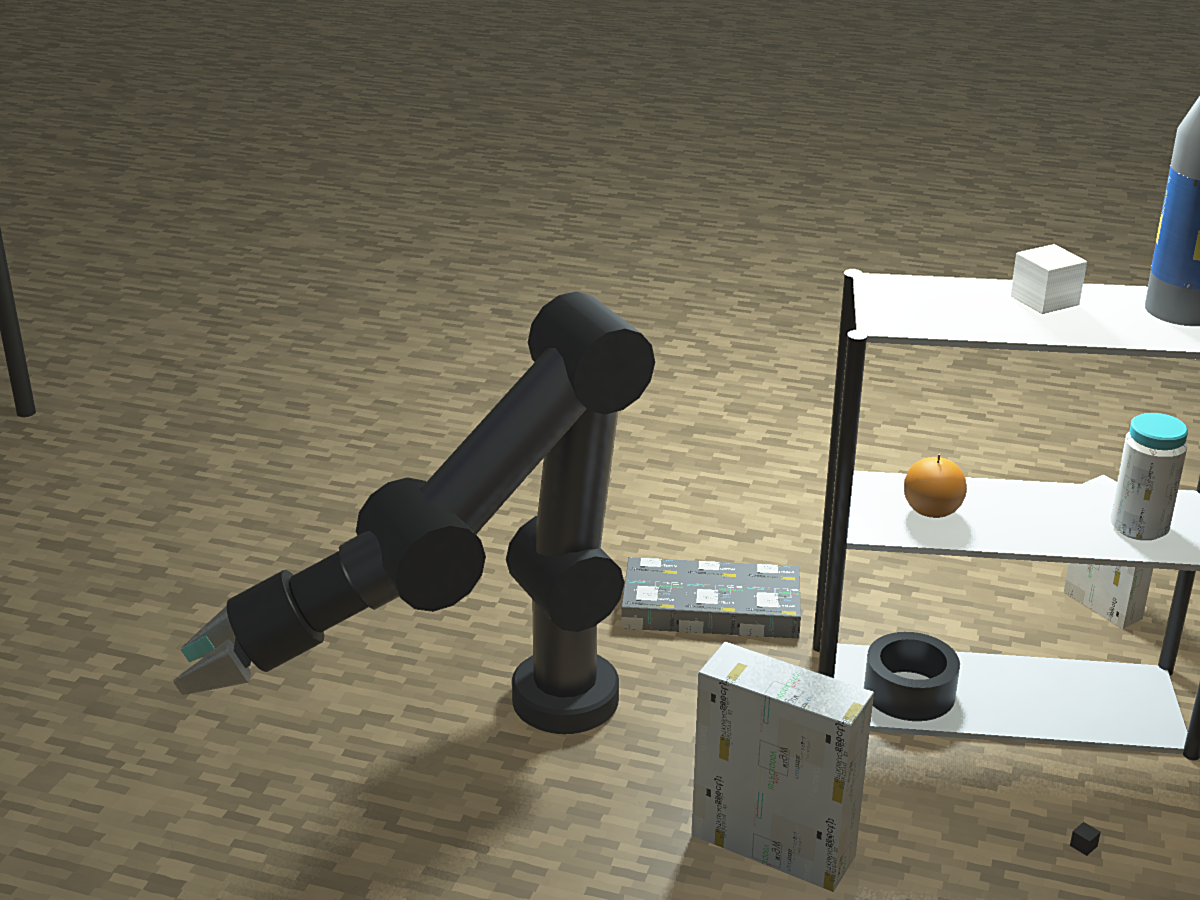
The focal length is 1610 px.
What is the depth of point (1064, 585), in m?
2.08
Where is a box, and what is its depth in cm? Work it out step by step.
Pixel: (780, 764)
Opposite edges: (695, 757), (864, 776)
Size in pixels = sqrt((864 - 695)^2 + (776 - 757)^2) = 170 px
Real size ≈ 16.9 cm
Depth = focal length * real size / size in pixels = 1610 * 16.9 / 170 = 160.1 cm
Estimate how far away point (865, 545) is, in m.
1.70
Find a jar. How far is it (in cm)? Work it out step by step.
Pixel: (1149, 476)
Opposite edges: (1137, 539), (1162, 414)
Size in pixels = sqrt((1162 - 1137)^2 + (539 - 414)^2) = 127 px
Real size ≈ 13.5 cm
Depth = focal length * real size / size in pixels = 1610 * 13.5 / 127 = 171.1 cm
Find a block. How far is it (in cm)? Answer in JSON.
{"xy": [1085, 838], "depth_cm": 164.6}
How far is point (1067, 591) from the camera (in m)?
2.06
